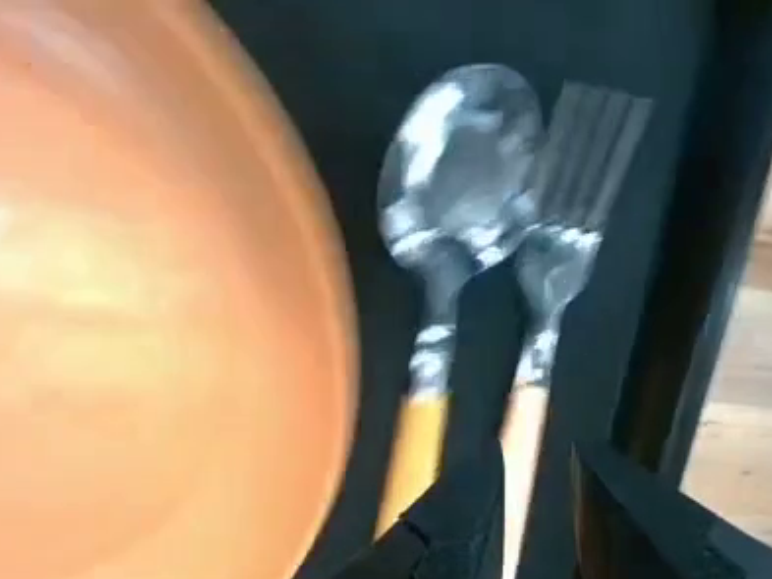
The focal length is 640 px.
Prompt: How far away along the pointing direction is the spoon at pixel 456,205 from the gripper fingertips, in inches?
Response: About 3.5 in.

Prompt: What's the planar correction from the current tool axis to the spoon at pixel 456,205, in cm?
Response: Aligning the claw with the spoon at pixel 456,205 in the gripper frame takes 1.8 cm to the left and 3.2 cm up.

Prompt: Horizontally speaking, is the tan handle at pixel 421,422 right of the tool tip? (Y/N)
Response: N

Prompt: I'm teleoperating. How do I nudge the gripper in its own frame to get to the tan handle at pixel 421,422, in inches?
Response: Move 1.2 in to the left, 1.4 in down and 3.5 in forward.

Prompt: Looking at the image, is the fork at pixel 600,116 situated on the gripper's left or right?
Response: Right, I think.

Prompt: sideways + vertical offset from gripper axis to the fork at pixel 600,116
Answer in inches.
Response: To line the gripper up with the fork at pixel 600,116 in its own frame, it should move 0.9 in to the right and 2.2 in up.

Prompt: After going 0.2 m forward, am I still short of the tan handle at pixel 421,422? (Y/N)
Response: N

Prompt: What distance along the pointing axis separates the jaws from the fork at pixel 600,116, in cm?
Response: The fork at pixel 600,116 is 10.2 cm ahead.

